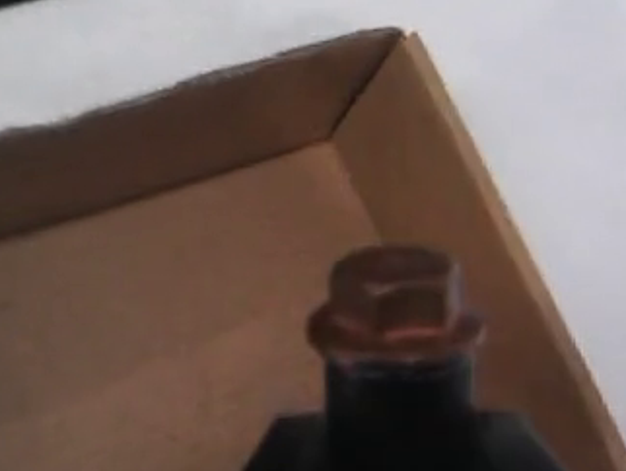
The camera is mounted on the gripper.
What's nearer the camera in this picture, the copper bolt at (391, 304) or the spot at (193, 327)?
(a) the spot at (193, 327) (b) the copper bolt at (391, 304)
b

Estimate depth: the box wall at (446, 183).
(a) 5 inches (b) 8 inches
b

Is the spot at (228, 32) at a shallower depth than the spot at (177, 470)?
(a) No (b) Yes
a

